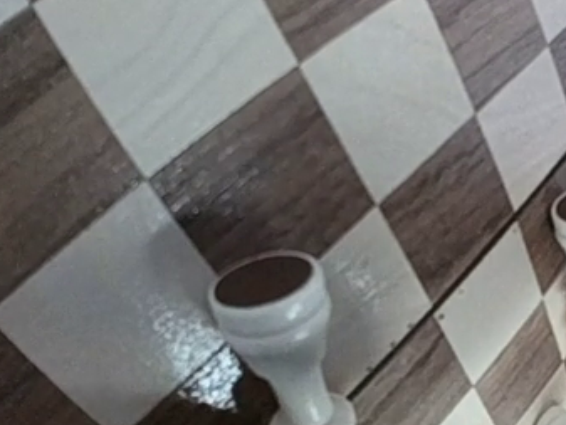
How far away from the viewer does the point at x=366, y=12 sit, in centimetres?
9.3 centimetres
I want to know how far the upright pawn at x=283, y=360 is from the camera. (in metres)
0.079 metres
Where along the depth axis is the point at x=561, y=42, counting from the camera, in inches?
4.8 inches
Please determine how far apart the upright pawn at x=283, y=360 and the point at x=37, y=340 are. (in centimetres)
3.6 centimetres
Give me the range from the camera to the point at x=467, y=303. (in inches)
4.7 inches
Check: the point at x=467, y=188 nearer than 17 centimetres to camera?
Yes
